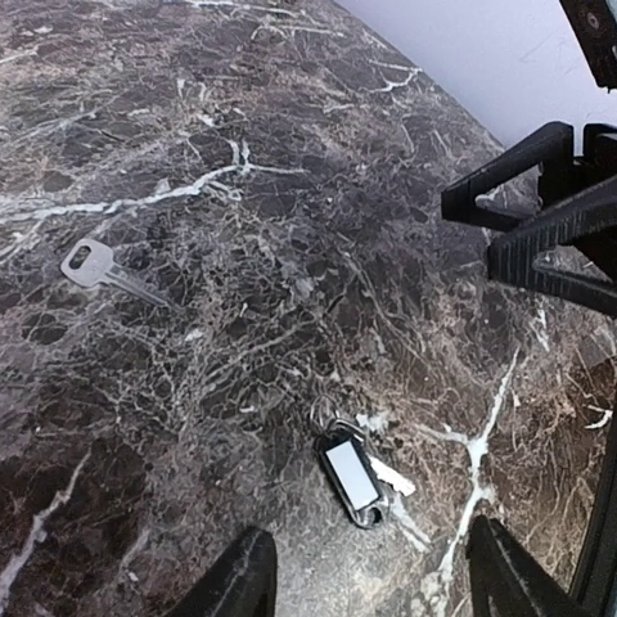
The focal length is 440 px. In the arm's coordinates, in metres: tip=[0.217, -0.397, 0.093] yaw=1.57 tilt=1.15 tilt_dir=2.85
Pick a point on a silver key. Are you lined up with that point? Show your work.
Silver key: at (98, 269)
Spot straight below the gripper: (261, 561)
Offset right in the picture: about -0.092 m
Offset up in the picture: about 0.106 m
Picture right, in the arm's axes = (cos(yaw), sin(yaw)) = (cos(1.57), sin(1.57)) = (0.001, 1.000)
Picture up, in the arm's axes = (-sin(yaw), cos(yaw)) = (-1.000, 0.001)
Move = offset right * picture right + offset up * picture up = -0.092 * (0.001, 1.000) + 0.106 * (-1.000, 0.001) = (-0.106, -0.092) m
New position = tip + move = (0.217, -0.397) + (-0.106, -0.092) = (0.111, -0.489) m
Length of the move = sqrt((-0.106)^2 + (-0.092)^2) = 0.140 m
Lined up (within 0.02 m)? 0.140 >= 0.02, so no
